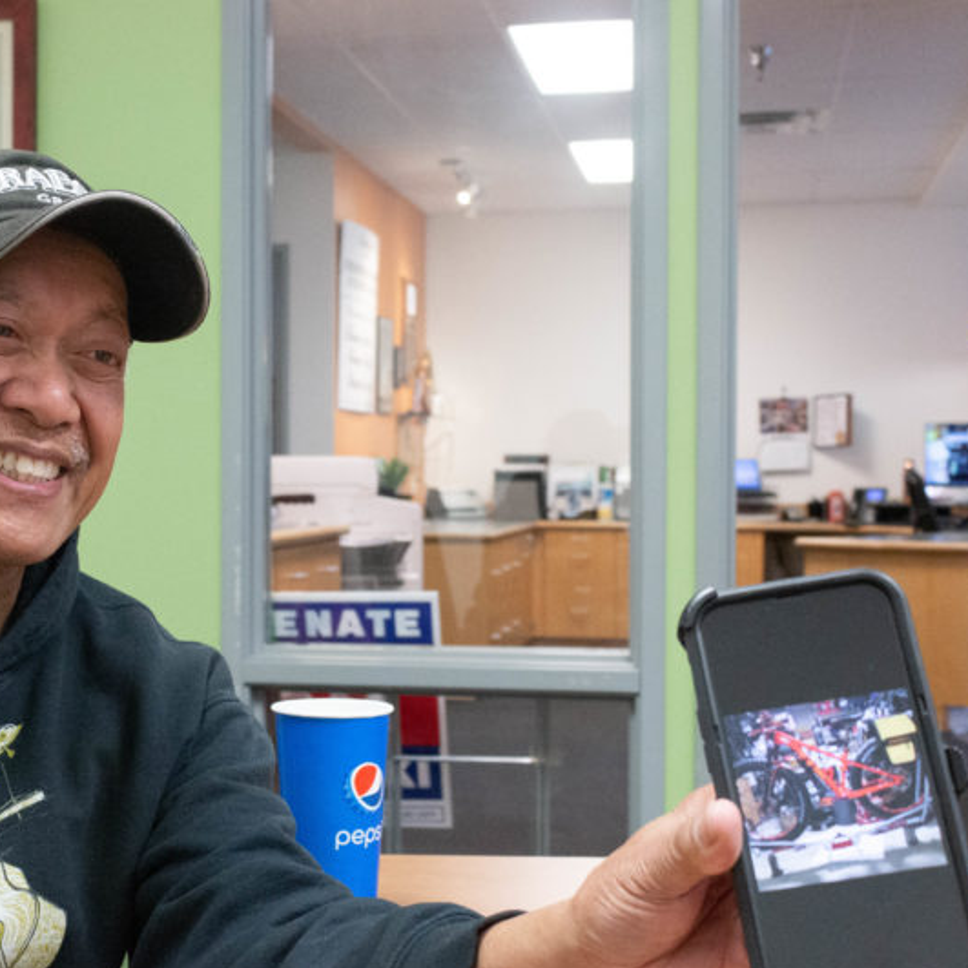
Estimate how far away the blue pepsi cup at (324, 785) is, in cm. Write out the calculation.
Opposite edges: (369, 698), (354, 896)
True span ≈ 18.5 cm
Span in the image = √((369 - 354)² + (896 - 698)²) = 199 px
Focal length ≈ 1350 px
Depth = focal length · true span / span in the image = 1350 · 18.5 / 199 = 125.5 cm
